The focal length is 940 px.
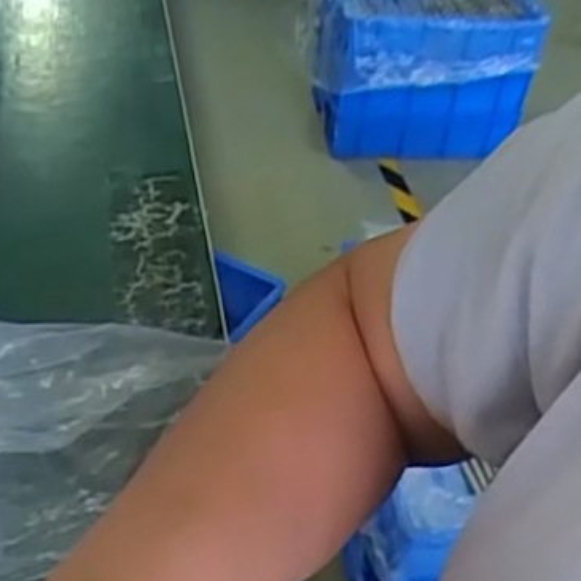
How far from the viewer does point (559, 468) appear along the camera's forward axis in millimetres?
255

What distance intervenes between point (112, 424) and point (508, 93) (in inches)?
64.32

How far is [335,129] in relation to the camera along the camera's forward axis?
6.130 feet

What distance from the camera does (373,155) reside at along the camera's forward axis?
76.21 inches

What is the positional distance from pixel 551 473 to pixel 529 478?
0.010 metres

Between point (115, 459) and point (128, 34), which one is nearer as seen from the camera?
point (115, 459)

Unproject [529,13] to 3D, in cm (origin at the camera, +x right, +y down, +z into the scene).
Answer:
(43.5, -50.4, 174.4)

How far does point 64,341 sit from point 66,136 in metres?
0.263

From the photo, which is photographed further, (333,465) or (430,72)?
(430,72)

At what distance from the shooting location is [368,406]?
35.5 cm

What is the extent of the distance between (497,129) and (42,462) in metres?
1.675

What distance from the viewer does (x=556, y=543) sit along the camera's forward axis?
0.801 ft

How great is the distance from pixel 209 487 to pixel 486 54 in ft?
5.274

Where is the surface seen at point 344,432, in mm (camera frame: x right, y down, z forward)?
(20, 52, 345)

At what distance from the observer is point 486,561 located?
0.273 metres

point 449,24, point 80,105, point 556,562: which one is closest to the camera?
point 556,562

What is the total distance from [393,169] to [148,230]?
61.86 inches

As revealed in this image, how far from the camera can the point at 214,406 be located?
0.342 meters

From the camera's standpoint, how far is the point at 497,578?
264mm

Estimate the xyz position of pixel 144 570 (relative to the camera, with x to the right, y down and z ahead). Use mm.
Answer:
(-41, 78, 259)

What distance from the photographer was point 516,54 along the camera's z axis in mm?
1783

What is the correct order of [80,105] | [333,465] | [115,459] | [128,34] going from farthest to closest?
[128,34] > [80,105] > [115,459] > [333,465]
